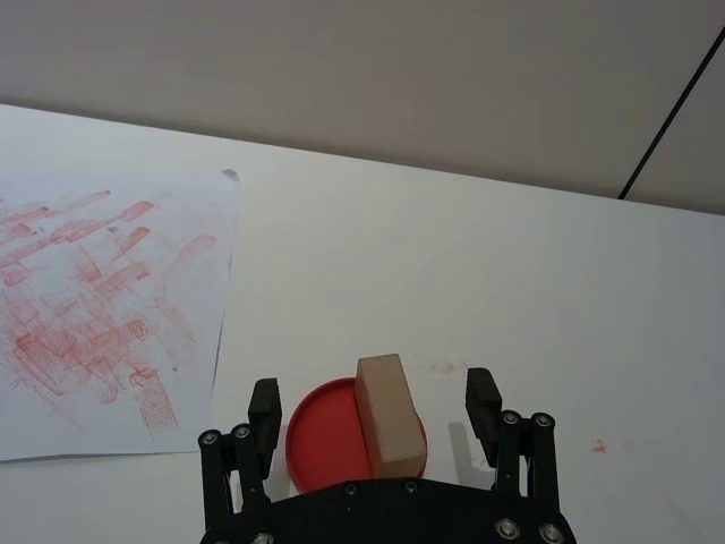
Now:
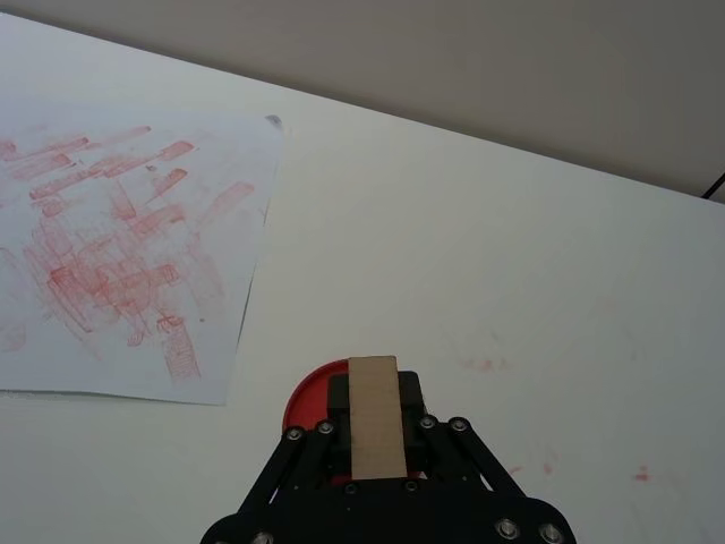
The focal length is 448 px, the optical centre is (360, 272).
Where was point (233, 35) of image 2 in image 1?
[185, 99]
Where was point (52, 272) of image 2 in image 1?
[18, 340]
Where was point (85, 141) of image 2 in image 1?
[45, 209]
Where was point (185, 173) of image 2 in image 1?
[147, 231]
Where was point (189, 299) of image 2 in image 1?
[161, 351]
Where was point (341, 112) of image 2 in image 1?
[293, 161]
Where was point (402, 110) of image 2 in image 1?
[351, 154]
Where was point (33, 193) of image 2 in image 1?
out of view
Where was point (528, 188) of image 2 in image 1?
[474, 214]
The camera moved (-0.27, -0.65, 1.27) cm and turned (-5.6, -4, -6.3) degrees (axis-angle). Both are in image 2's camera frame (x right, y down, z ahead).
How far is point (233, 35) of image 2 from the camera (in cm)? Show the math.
In image 1: (185, 99)
Lens distortion: small
With the camera's turn undone = (185, 99) rotated by (5.6, 4, 6.3) degrees = (236, 34)
Disparity in x = 236 − 233 = 3 px, too small to triangulate
Estimated depth ≈ 33.4 cm
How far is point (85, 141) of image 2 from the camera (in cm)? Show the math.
In image 1: (45, 209)
Lens distortion: small
With the camera's turn undone = (45, 209) rotated by (5.6, 4, 6.3) degrees = (94, 135)
Disparity in x = 94 − 85 = 9 px, too small to triangulate
Estimated depth ≈ 28.7 cm
